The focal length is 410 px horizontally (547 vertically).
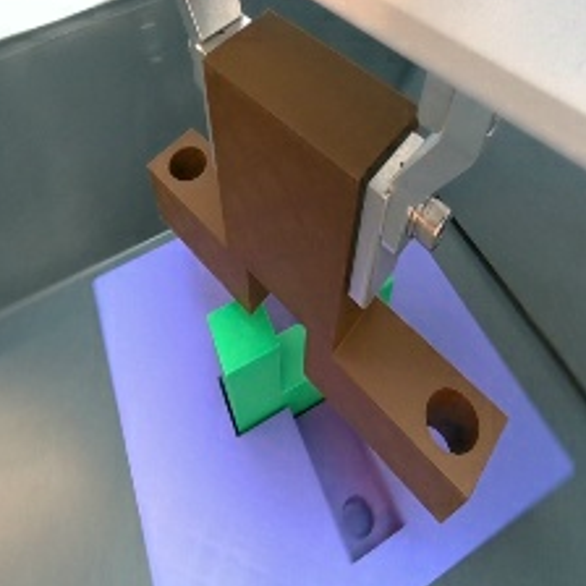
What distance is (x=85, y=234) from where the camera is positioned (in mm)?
350

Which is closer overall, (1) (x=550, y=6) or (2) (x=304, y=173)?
(1) (x=550, y=6)

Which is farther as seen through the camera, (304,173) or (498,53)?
(304,173)

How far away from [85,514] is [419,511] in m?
0.220

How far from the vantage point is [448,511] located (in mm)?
153

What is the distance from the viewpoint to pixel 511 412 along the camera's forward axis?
25.0cm

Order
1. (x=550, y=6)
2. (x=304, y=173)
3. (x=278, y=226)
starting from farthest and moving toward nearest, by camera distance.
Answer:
(x=278, y=226) > (x=304, y=173) > (x=550, y=6)

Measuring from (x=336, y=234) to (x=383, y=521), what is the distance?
0.565 feet

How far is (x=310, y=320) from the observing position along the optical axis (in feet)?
0.519

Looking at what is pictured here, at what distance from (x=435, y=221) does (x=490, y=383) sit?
0.184m

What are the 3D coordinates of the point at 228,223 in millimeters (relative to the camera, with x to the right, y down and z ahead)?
(-26, -21, 167)

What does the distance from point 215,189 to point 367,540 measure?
17.2cm

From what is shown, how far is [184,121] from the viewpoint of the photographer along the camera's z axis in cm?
35.1

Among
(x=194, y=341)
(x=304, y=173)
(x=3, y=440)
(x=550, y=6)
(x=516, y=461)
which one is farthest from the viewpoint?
(x=3, y=440)

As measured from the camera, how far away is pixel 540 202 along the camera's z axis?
0.330m

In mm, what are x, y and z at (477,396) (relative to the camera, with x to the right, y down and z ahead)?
(69, 29, 156)

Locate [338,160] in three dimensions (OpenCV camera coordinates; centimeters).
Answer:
(1.2, -2.5, 10.5)

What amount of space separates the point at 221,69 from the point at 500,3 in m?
0.080

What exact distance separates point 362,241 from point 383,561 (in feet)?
0.502

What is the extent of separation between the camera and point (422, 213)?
106 mm

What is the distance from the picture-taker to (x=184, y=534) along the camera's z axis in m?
0.220

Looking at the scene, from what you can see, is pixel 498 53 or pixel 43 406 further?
pixel 43 406

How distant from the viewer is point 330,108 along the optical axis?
0.113 meters
